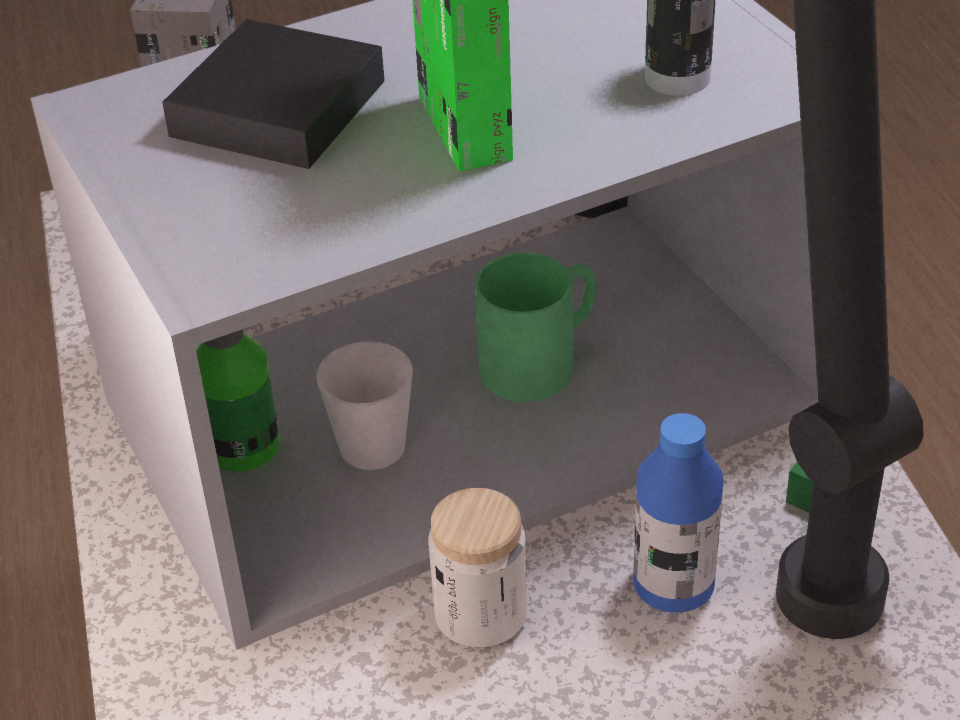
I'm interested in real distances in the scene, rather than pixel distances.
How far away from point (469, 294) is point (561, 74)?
0.308 metres

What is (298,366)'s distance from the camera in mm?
1404

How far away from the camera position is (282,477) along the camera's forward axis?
1.307 meters

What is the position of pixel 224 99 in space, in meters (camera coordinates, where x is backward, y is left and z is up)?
(-1.140, 0.173, 0.176)

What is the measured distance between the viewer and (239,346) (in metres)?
1.256

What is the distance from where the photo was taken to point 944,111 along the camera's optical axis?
316.5 centimetres

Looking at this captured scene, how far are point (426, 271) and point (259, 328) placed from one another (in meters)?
0.161

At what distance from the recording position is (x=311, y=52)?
1181 mm

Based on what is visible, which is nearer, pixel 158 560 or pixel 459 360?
pixel 158 560

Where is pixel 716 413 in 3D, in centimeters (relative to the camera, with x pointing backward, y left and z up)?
(-134.3, -18.9, -4.3)

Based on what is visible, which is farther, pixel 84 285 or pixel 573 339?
pixel 573 339

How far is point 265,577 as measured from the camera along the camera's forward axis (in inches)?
48.47

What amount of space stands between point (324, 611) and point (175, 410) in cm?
21.9

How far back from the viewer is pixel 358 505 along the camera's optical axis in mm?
1282

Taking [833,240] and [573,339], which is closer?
[833,240]

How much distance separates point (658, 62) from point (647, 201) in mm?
354

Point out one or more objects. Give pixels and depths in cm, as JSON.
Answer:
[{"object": "bottle", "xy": [239, 401], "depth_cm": 126.6}]

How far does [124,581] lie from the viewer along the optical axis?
4.103 feet
